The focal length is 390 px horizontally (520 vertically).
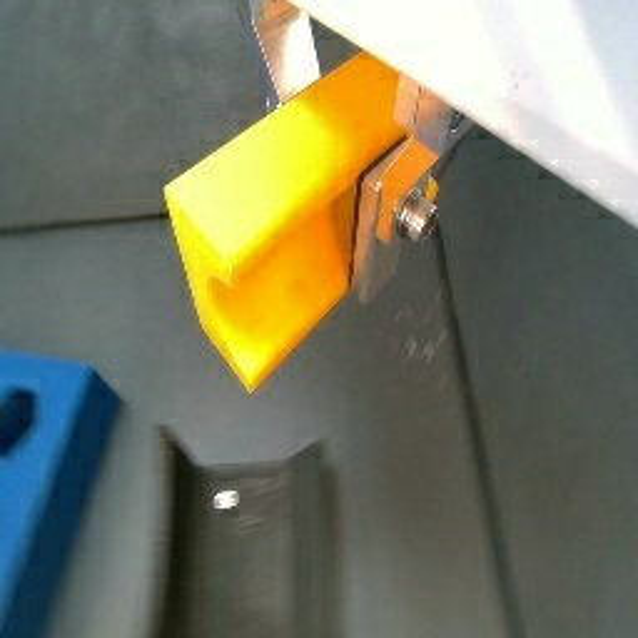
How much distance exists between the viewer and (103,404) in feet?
1.043

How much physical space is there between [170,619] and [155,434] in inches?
4.67

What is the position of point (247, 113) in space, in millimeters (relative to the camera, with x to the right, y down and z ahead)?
(-65, -158, 394)

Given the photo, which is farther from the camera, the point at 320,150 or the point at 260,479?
the point at 260,479

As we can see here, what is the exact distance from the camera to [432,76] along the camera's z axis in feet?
0.254

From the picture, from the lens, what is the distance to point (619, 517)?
220 mm

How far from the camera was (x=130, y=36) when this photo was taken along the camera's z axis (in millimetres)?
384

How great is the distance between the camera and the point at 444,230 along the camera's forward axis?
0.375 metres

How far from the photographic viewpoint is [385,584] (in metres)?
0.268

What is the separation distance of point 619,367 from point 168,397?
1.090 feet

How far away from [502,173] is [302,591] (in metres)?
0.301

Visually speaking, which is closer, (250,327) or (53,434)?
(250,327)

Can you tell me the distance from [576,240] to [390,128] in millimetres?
227

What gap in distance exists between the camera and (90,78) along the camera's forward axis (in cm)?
39.4

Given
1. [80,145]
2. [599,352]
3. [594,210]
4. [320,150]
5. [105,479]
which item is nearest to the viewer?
[320,150]

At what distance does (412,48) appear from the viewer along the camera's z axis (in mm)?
78

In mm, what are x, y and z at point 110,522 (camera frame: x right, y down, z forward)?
(-156, 117, 300)

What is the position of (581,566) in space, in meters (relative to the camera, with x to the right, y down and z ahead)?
(0.159, 0.108, 0.228)

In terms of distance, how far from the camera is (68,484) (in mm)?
284

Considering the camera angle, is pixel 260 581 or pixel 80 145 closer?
pixel 260 581

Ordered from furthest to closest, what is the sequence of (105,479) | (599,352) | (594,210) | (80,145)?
(80,145)
(105,479)
(594,210)
(599,352)

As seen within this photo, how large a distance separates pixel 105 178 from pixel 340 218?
1.229 ft

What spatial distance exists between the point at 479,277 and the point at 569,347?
86 millimetres
